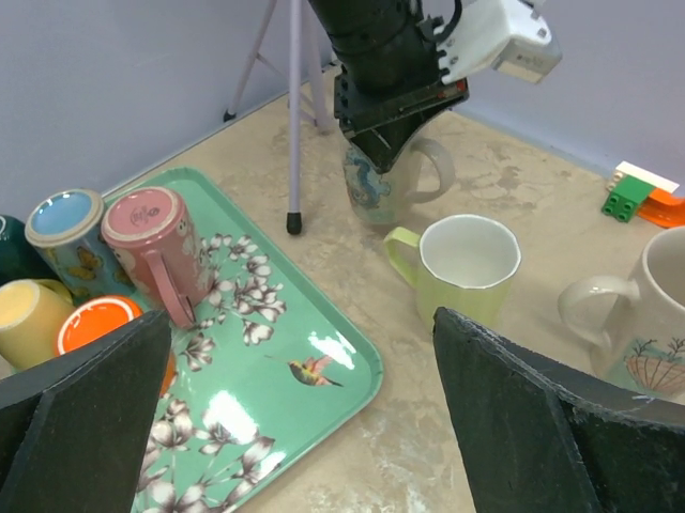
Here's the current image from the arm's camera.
Figure out whether the tray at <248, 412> lies left or right of the hand.
=> Left
Work out how far left or right the orange mug at <106, 312> is from the claw. Report lengths in centimetres.
=> Left: 17.8 cm
To grab the pale mug at <383, 195>, do I steer left or right?
=> Right
Estimate the left/right move needed to align the gripper with the pink mug at <151, 235>. Report lengths in centimetres.
=> Left: 14.0 cm
